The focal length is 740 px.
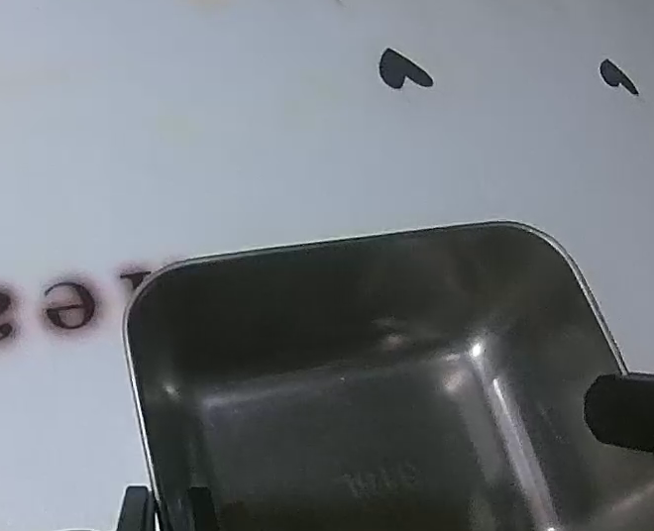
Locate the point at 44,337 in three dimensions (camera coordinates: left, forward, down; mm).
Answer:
(85, 211, 21)

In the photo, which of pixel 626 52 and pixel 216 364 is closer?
pixel 216 364

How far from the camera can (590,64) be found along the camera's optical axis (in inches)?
16.05

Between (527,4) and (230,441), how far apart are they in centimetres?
33.3

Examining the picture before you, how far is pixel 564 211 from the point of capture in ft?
1.07

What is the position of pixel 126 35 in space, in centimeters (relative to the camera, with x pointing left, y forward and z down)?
(8.0, 28.9, -9.7)

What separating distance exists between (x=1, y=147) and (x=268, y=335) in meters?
0.12

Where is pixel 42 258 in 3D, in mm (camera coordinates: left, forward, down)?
(90, 224, -3)

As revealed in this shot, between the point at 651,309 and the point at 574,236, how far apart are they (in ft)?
0.16

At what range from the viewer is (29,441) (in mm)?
193

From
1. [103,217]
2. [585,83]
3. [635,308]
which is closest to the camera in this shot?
[103,217]

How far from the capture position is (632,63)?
0.43 meters

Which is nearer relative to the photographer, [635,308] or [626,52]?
[635,308]

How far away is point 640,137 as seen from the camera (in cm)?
38.9

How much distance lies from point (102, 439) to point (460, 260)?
11.7cm

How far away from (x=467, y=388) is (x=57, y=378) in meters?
0.13

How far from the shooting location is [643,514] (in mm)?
198

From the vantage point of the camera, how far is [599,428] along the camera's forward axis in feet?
0.67

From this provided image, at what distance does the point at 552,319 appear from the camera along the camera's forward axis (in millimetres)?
220

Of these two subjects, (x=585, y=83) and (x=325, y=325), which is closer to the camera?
(x=325, y=325)

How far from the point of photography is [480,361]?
9.34 inches

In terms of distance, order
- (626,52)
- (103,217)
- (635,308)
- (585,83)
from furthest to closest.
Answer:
(626,52) → (585,83) → (635,308) → (103,217)

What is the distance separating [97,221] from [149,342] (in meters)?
0.07
